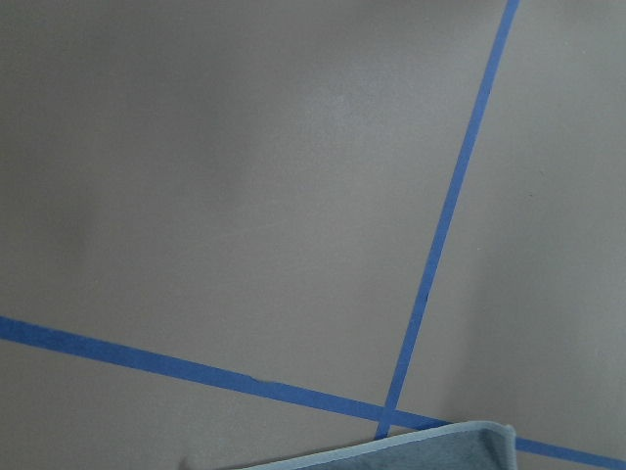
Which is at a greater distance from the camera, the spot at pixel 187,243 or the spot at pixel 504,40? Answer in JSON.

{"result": "spot at pixel 504,40"}

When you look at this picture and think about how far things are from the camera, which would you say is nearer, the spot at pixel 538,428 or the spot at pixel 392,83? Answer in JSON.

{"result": "spot at pixel 392,83"}

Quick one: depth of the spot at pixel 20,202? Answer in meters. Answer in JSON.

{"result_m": 0.212}

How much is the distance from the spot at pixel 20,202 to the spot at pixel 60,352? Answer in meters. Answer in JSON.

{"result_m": 0.075}

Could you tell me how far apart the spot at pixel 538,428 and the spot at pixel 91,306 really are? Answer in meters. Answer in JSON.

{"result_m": 0.351}

